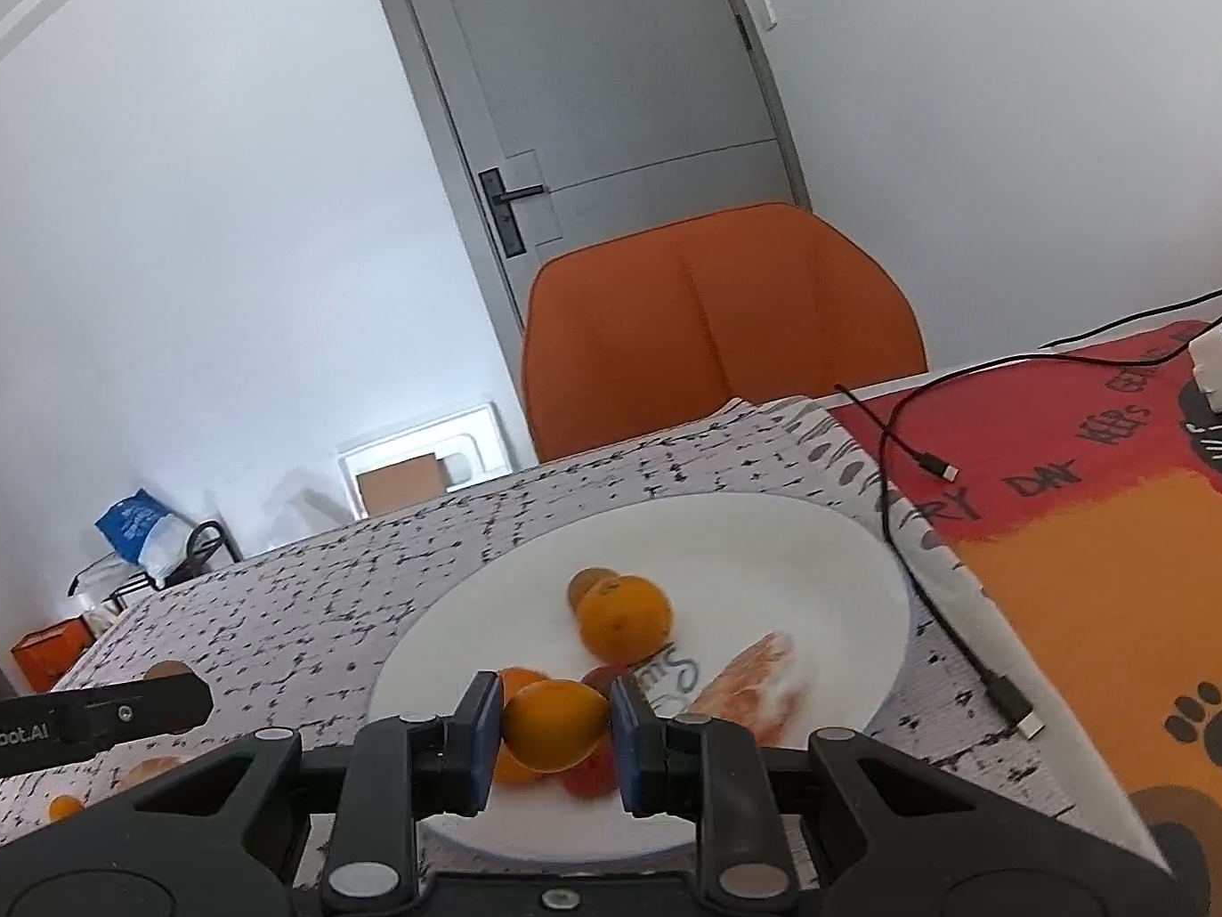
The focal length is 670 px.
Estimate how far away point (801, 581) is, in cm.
25.6
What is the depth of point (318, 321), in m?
1.635
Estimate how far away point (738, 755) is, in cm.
8.5
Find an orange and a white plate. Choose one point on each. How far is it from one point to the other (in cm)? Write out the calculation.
Orange: pixel (623, 619), depth ≈ 25.6 cm
White plate: pixel (747, 566), depth ≈ 28.1 cm
Gap across the image ≈ 6.0 cm
Depth gap = 28.1 − 25.6 = 2.5 cm
Distance = √(gap across the image² + depth gap²) = √(6.0² + 2.5²) = 6.5 cm
